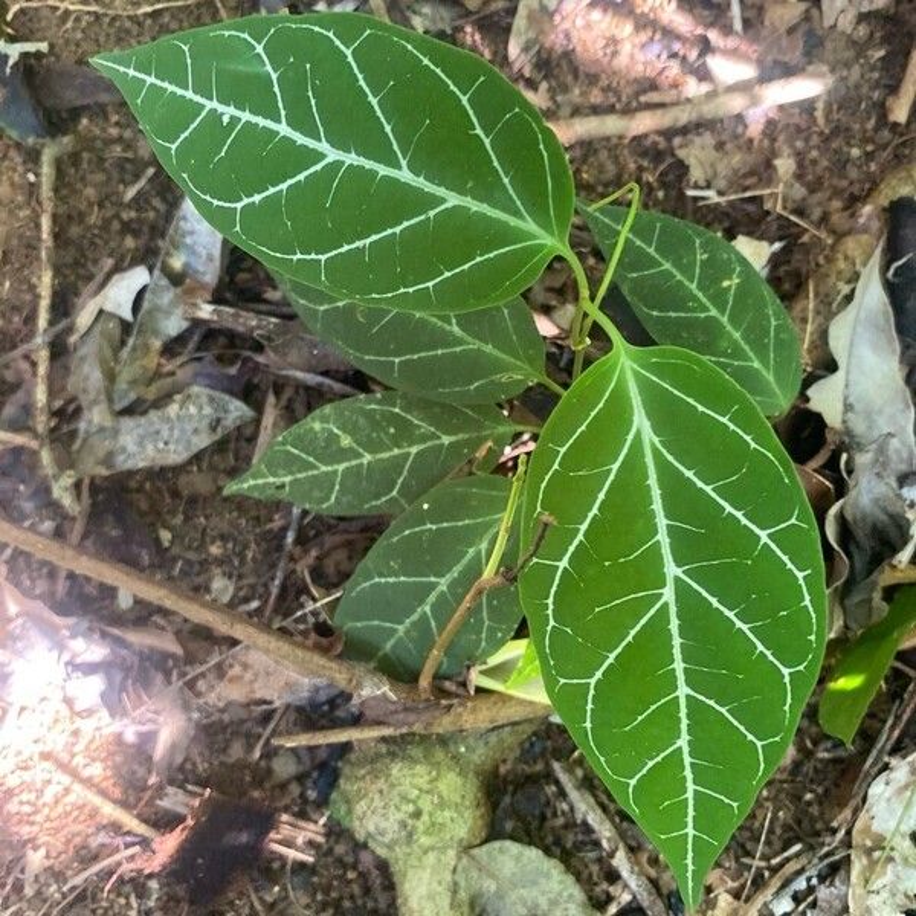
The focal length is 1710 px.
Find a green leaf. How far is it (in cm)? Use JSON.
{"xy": [672, 591], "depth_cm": 32.2}
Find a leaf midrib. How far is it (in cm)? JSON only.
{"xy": [672, 609], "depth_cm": 32.2}
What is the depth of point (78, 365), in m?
0.436
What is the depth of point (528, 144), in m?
0.329
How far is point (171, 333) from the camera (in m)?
0.436
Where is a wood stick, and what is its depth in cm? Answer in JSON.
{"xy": [41, 335], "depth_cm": 43.4}
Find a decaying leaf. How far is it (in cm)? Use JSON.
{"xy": [168, 298], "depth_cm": 43.3}
